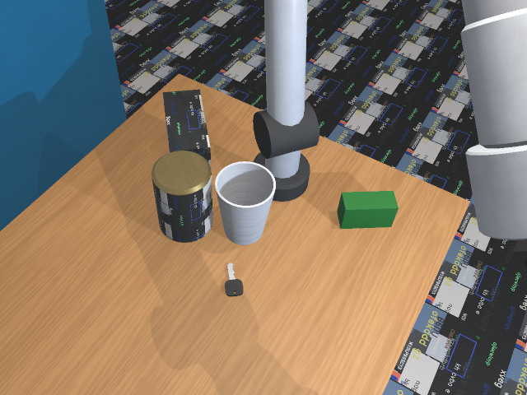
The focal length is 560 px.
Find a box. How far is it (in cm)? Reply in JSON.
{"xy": [186, 123], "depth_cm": 79.7}
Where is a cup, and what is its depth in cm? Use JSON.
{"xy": [244, 192], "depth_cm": 75.8}
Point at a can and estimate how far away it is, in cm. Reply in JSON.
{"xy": [183, 195], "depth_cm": 67.3}
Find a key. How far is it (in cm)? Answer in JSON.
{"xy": [233, 283], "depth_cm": 71.6}
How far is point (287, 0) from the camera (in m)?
0.613
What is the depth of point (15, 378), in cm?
62.8
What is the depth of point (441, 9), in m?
2.273
